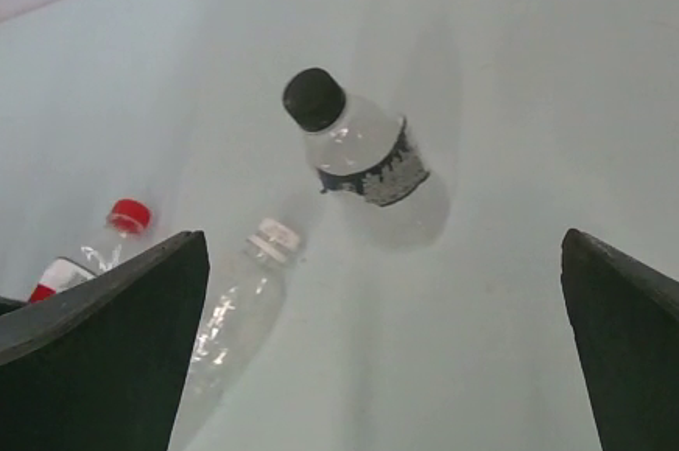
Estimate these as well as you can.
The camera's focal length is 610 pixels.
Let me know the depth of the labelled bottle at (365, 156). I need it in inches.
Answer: around 13.0 inches
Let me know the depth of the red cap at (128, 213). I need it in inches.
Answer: around 20.8 inches
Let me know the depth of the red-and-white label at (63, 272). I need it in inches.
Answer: around 17.7 inches
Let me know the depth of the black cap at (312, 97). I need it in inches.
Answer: around 12.1 inches
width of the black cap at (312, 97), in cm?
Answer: around 3.1 centimetres
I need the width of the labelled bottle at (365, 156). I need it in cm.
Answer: around 5.9 centimetres
